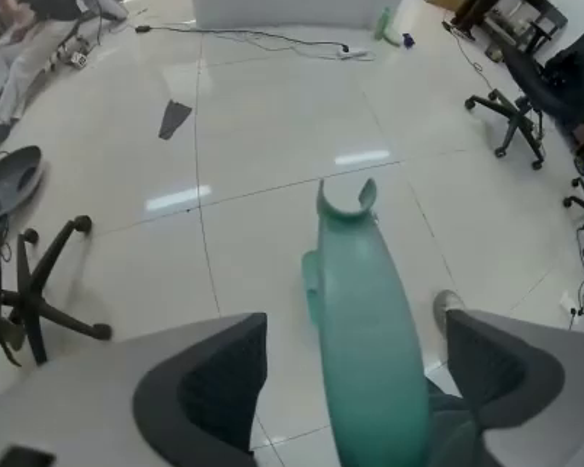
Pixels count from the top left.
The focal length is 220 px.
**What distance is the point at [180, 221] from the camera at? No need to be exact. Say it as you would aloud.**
one hundred sixty-seven centimetres

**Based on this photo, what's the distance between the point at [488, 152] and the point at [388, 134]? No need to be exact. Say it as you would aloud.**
one hundred twenty-eight centimetres

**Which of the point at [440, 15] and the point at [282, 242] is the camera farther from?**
the point at [440, 15]

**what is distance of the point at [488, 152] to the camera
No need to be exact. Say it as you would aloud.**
one hundred sixty-six centimetres

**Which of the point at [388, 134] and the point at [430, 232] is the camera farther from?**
the point at [388, 134]

